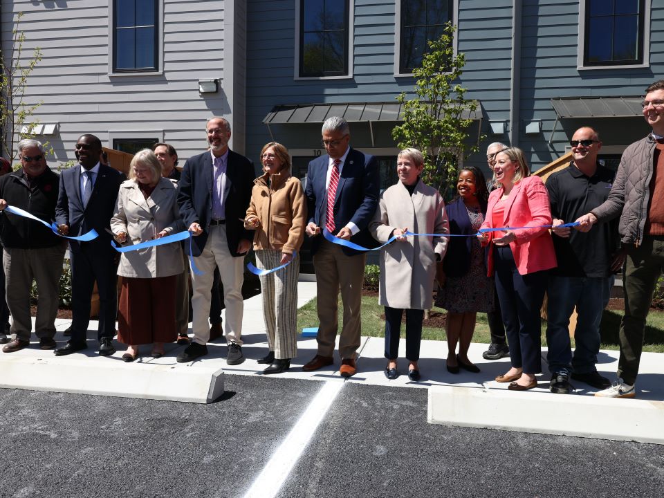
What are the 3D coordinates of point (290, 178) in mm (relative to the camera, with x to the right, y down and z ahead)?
(-345, -588, 4842)

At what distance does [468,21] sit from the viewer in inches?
403

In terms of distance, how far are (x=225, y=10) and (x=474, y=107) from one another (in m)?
5.31

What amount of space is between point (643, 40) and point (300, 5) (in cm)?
608

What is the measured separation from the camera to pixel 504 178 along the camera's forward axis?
4401 mm

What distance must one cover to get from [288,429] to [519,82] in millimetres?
8522

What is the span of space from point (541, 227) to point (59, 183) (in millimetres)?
4533

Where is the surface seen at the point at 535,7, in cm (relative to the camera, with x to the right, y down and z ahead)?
(356, -421, 1012)

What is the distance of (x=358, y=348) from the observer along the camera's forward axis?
18.8 ft

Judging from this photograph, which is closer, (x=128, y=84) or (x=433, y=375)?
(x=433, y=375)

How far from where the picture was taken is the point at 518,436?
139 inches

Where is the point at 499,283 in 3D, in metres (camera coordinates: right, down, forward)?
(1.29, 0.27, 4.45)

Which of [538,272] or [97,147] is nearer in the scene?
[538,272]

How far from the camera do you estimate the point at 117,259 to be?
554cm

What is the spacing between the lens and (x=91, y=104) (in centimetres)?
1131

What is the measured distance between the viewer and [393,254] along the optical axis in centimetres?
463

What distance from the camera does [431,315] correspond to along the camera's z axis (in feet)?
24.3

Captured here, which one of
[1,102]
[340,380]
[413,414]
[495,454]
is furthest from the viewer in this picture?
[1,102]

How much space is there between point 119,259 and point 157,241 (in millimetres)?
706

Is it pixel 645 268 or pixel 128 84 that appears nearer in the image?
pixel 645 268

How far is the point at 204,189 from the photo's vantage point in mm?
5006

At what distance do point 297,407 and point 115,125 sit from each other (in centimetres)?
902

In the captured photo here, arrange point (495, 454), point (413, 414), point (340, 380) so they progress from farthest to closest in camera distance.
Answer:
point (340, 380) > point (413, 414) > point (495, 454)
